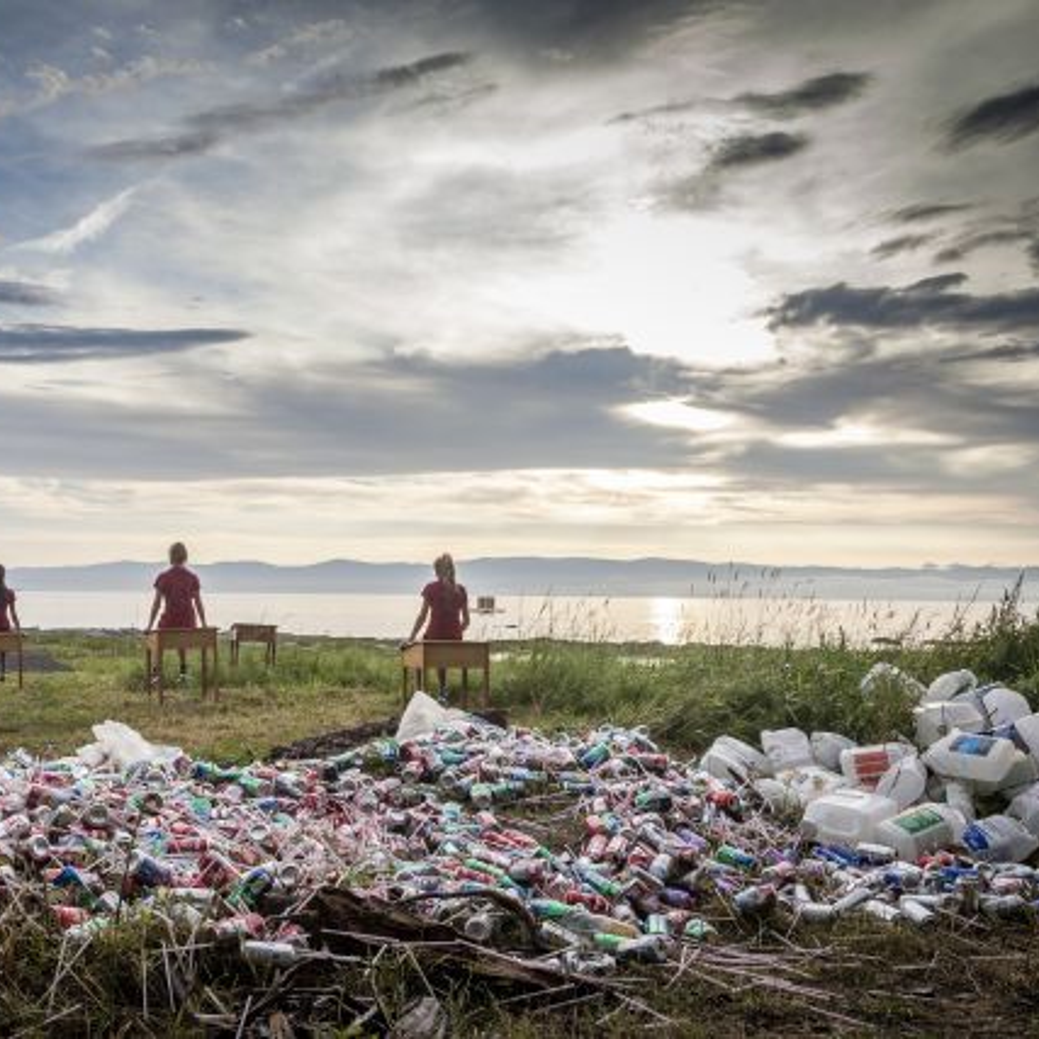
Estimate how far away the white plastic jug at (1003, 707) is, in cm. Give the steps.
Endpoints: (983, 712), (1025, 697)
True size ≈ 28.8 cm
Size in pixels = sqrt((1025 - 983)^2 + (712 - 697)^2) = 45 px
Focal length ≈ 1150 px
Distance = focal length * true size / size in pixels = 1150 * 28.8 / 45 = 736.0 cm
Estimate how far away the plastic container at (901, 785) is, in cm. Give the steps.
Endpoints: (919, 758), (884, 798)
True size ≈ 30.1 cm
Size in pixels = sqrt((919 - 884)^2 + (798 - 758)^2) = 53 px
Distance = focal length * true size / size in pixels = 1150 * 30.1 / 53 = 653.1 cm
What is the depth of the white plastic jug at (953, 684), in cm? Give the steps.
Endpoints: (921, 701), (976, 675)
True size ≈ 42.1 cm
Size in pixels = sqrt((976 - 921)^2 + (701 - 675)^2) = 61 px
Distance = focal length * true size / size in pixels = 1150 * 42.1 / 61 = 793.7 cm
